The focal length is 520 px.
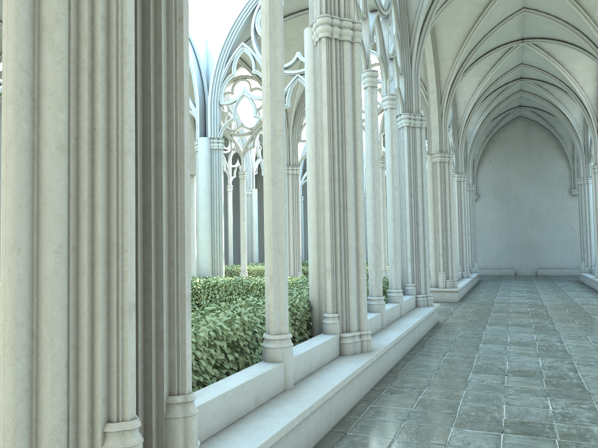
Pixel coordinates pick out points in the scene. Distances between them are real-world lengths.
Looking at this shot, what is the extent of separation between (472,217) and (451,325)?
1291 cm

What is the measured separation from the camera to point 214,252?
11717 millimetres

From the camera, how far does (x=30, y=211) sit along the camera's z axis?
2087mm

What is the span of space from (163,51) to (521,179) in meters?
25.5

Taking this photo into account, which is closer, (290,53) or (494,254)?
(290,53)

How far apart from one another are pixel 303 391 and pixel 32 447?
2.42 metres

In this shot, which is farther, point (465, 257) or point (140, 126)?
point (465, 257)

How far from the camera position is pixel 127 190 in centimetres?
220

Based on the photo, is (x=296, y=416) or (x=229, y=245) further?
(x=229, y=245)

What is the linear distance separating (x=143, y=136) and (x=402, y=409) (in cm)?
355

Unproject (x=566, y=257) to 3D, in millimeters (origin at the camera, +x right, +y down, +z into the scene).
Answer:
(12631, 1584, 24429)

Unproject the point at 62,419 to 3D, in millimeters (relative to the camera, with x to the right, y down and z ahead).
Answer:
(-949, 783, 2075)

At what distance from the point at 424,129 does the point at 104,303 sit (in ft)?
29.1

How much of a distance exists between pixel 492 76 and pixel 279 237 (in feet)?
50.2

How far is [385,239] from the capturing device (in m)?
15.0

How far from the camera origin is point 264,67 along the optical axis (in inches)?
174

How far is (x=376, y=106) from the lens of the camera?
747 centimetres

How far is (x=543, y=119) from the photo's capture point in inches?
942

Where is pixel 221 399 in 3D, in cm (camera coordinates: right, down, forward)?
(-49, 112, 331)

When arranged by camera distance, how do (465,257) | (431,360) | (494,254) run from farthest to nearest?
(494,254) > (465,257) > (431,360)

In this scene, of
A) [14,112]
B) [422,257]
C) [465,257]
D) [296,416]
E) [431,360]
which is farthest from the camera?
[465,257]

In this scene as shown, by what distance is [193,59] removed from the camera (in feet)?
39.7

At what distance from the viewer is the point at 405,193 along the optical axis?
992 cm
